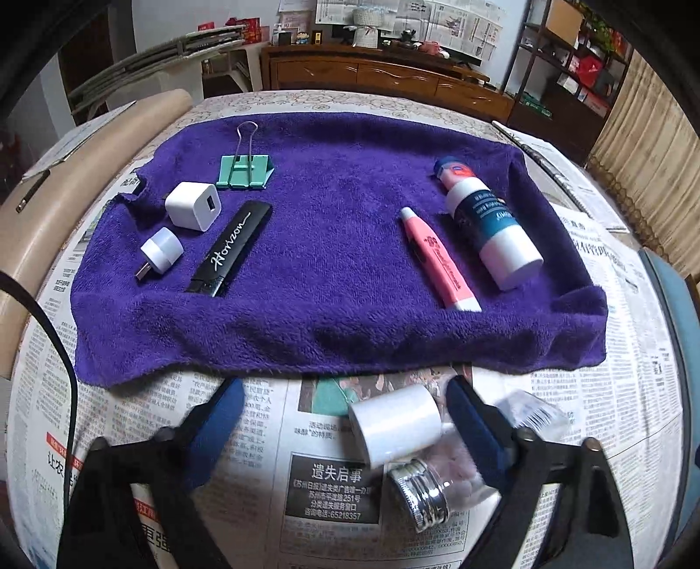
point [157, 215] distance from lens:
15.6 centimetres
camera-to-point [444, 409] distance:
11.6 centimetres
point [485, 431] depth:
7.2 centimetres
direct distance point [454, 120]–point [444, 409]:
41.1 centimetres
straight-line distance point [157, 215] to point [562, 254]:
30.0 centimetres
